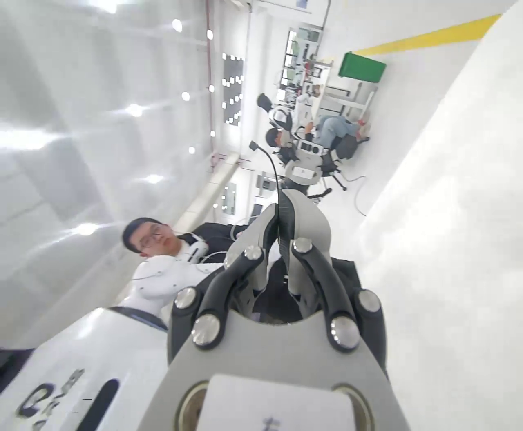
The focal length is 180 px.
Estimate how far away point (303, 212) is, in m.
0.10
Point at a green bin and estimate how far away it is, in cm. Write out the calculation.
Position in the image: (360, 67)
Opposite edges: (342, 63), (381, 76)
Size in pixels = sqrt((381 - 342)**2 + (76 - 63)**2) = 41 px
Physical size ~ 48.7 cm
Distance from the camera = focal length * physical size / size in pixels = 180 * 48.7 / 41 = 213.8 cm
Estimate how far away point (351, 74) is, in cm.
210.0
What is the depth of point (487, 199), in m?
0.26
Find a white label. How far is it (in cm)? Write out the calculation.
Position in the image: (237, 403)
Opposite edges: (204, 402), (350, 402)
Size in pixels = 350 - 204 = 146 px
Physical size ~ 3.5 cm
Distance from the camera = focal length * physical size / size in pixels = 180 * 3.5 / 146 = 4.3 cm
